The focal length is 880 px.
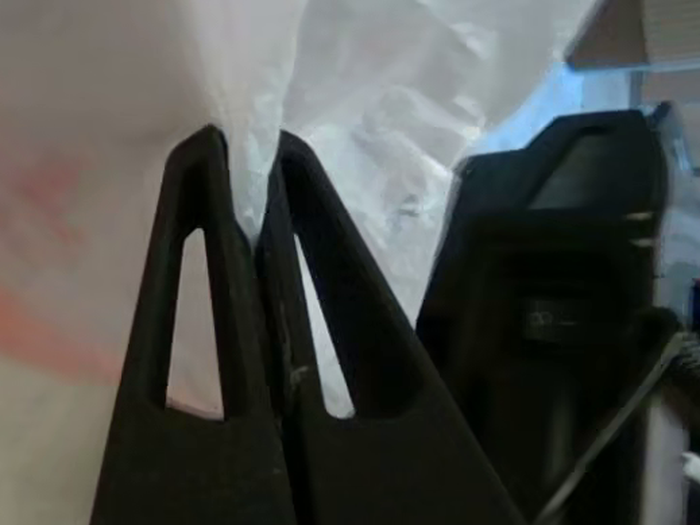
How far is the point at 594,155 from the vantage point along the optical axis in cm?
46.5

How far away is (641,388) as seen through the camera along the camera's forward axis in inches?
12.43

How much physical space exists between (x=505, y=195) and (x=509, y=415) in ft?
0.389

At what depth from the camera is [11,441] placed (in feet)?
1.286

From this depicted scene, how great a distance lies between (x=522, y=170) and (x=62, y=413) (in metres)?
0.263

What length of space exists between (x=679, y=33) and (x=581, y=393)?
2.985 feet

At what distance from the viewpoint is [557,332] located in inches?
14.85

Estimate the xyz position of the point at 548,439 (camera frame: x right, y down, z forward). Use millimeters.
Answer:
(70, 64, 352)

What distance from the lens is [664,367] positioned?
0.347 m

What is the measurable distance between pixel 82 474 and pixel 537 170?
27.3 centimetres

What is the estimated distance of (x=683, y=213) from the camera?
0.445m

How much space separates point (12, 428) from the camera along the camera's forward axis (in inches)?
15.49

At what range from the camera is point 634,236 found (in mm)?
379

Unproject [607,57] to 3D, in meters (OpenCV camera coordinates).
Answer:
(0.318, -0.263, 1.183)

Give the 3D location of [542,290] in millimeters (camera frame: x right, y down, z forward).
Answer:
(77, 11, 390)

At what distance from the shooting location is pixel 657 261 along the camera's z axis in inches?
14.75
